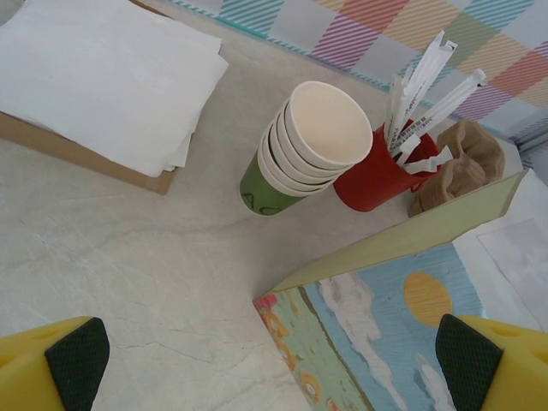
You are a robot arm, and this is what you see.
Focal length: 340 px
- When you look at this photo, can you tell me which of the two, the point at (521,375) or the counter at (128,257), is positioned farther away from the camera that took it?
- the counter at (128,257)
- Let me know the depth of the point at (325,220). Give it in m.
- 0.476m
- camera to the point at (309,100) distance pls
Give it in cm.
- 32.1cm
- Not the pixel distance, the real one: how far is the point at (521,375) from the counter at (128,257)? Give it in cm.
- 34.9cm
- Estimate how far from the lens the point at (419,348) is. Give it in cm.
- 19.2cm
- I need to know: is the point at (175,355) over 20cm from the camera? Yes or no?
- yes
